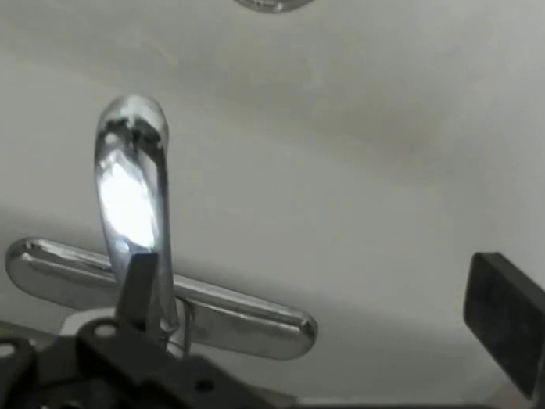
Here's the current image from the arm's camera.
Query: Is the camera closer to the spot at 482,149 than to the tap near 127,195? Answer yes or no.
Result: No
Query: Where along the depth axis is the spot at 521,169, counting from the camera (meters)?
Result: Roughly 0.594 meters.
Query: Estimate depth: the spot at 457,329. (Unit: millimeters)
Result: Looks like 495 millimeters.
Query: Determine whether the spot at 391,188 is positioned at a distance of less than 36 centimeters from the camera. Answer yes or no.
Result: No
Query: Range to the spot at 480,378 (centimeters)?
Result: Maybe 52.2 centimeters.
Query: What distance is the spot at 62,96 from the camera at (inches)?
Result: Roughly 20.5 inches from the viewpoint.
